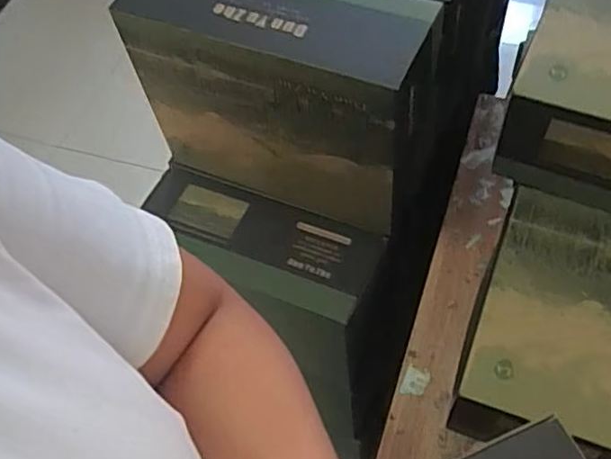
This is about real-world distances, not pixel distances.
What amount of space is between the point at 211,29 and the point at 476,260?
42.2 cm

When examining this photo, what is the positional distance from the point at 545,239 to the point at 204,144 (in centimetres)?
43.4

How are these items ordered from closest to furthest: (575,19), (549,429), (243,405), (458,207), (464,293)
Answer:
(243,405) → (549,429) → (575,19) → (464,293) → (458,207)

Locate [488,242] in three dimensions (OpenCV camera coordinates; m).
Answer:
(0.240, 0.018, 0.791)

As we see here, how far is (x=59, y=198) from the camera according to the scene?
296 mm

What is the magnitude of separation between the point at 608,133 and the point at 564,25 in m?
0.120

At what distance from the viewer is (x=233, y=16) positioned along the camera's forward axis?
64.5cm

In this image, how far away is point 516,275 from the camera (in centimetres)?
61.6

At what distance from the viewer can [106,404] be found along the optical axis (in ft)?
0.782

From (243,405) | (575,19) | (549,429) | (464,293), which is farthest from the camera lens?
(464,293)

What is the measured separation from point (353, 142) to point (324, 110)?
5.1 cm

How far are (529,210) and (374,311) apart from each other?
0.314 m

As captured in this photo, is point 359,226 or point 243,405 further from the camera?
point 359,226

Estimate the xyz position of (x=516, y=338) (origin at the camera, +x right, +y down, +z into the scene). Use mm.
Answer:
(204, 106, 579)

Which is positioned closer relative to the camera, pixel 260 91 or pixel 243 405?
pixel 243 405

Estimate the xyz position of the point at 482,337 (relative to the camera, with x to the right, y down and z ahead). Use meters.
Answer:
(0.172, 0.105, 0.583)

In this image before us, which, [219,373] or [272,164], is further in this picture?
[272,164]

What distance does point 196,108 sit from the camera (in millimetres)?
744

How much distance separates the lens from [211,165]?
0.832m

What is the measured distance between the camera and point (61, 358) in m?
0.235

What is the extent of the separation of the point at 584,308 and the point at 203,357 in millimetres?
411

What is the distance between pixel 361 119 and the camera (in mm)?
616

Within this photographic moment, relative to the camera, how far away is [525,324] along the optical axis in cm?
58.7
